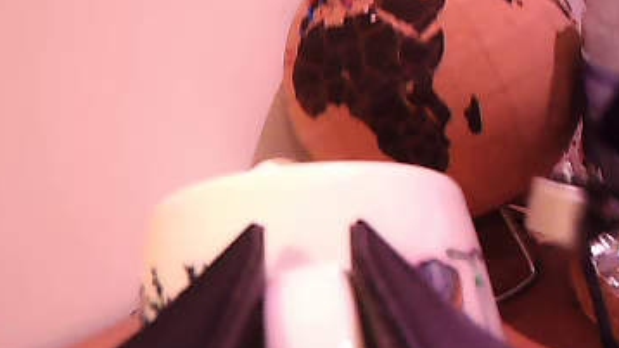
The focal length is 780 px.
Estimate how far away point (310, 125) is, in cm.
60.7
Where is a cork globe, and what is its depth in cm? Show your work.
Position in the image: (431, 56)
Opposite edges: (298, 10), (578, 107)
Apparent size = √((578 − 298)² + (107 − 10)²) = 296 px
True size ≈ 22.1 cm
Distance from the camera = focal length × true size ÷ apparent size = 780 × 22.1 ÷ 296 = 58.2 cm
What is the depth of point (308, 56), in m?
0.594
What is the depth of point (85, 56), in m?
0.583
